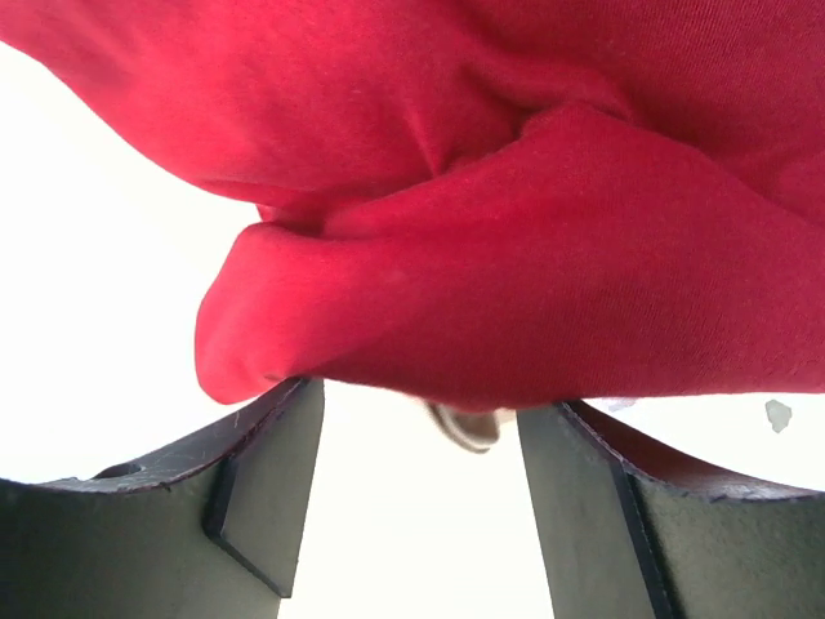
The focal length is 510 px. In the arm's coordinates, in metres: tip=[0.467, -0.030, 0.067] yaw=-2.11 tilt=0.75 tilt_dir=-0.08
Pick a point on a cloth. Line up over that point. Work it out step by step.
Cloth: at (531, 203)
Going straight down, the gripper lands at: (473, 334)
Offset right in the picture ≈ 0.032 m
Offset up in the picture ≈ 0.051 m
Picture right, in the arm's axes = (cos(yaw), sin(yaw)) = (cos(-2.11), sin(-2.11)) = (-0.513, -0.858)
Picture up, in the arm's axes = (-sin(yaw), cos(yaw)) = (0.858, -0.513)
Move = offset right * picture right + offset up * picture up = 0.032 * (-0.513, -0.858) + 0.051 * (0.858, -0.513) = (0.027, -0.054) m
Target = tip + move = (0.467, -0.030) + (0.027, -0.054) = (0.494, -0.084) m
Length of the move = sqrt(0.027^2 + (-0.054)^2) = 0.060 m
Lined up to begin with (within 0.02 m)? 0.060 >= 0.02, so no
